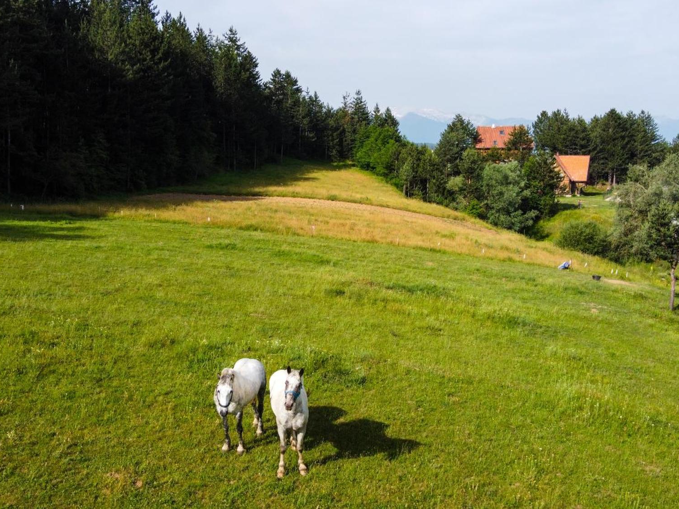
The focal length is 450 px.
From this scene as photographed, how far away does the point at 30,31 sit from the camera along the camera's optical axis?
4773cm

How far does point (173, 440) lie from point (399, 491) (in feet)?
15.6

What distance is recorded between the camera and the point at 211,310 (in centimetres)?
1717

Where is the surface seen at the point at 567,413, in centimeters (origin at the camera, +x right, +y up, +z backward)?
(644, -450, -1248)

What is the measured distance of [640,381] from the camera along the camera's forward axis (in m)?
16.7

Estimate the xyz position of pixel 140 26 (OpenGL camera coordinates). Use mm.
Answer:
(-29601, 34020, -66996)

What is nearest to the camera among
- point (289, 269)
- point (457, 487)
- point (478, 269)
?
point (457, 487)

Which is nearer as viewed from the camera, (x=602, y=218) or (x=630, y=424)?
(x=630, y=424)

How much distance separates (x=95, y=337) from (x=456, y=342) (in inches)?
494

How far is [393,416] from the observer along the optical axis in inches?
438

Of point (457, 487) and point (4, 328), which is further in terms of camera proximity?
point (4, 328)

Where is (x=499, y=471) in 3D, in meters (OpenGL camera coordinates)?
(3.47, -4.71, -9.59)

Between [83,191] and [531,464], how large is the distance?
57.9m

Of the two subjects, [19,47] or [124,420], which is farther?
[19,47]

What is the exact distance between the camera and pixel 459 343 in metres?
17.3

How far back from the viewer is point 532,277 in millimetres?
33153

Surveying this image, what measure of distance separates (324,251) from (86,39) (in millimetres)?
50138

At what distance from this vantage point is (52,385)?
1078 cm

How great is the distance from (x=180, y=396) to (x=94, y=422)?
1907 millimetres

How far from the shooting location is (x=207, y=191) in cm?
7183

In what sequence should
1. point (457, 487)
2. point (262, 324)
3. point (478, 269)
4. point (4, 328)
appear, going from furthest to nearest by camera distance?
point (478, 269) > point (262, 324) > point (4, 328) > point (457, 487)

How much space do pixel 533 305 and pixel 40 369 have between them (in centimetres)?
2290

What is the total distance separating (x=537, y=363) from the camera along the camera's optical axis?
16338mm
